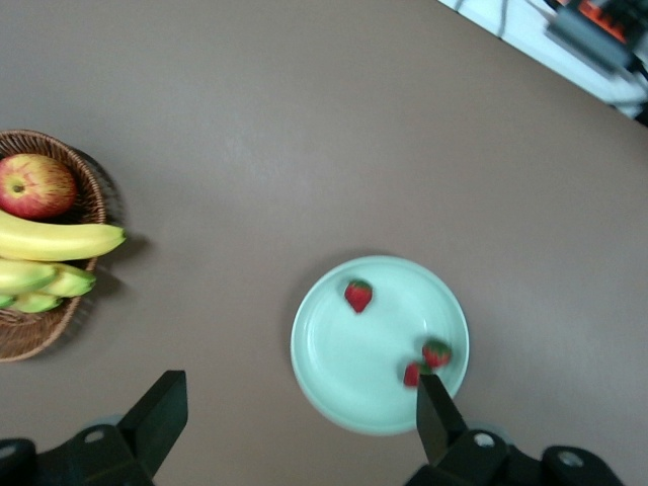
### Check whether the distance from the camera to the spot at (232, 186) is below 87 cm. Yes or no?
Yes.

### Along the viewing direction, how far away is the spot at (540, 23)? Tell me briefly.
43.7 cm or so.

### From the camera, how far is the spot at (205, 126)? Tell me briefly.
The spot at (205, 126) sits about 46.7 cm away.

### Could you estimate how far the spot at (339, 252) is from the camera? Tell me briefly.
Its depth is about 46.2 cm.

### What distance separates the spot at (417, 131) from the camera? Tell me briefly.
Looks like 45.1 cm.

### From this vantage point, how far off is the spot at (433, 338)? Tell me briefly.
I'd say 44.8 cm.

### Find the depth of the spot at (307, 123). Tell me briefly.
That's 45.9 cm.

### What's the distance between the spot at (307, 123) and the spot at (339, 252)? Tell me briefly.
I get 15.6 cm.

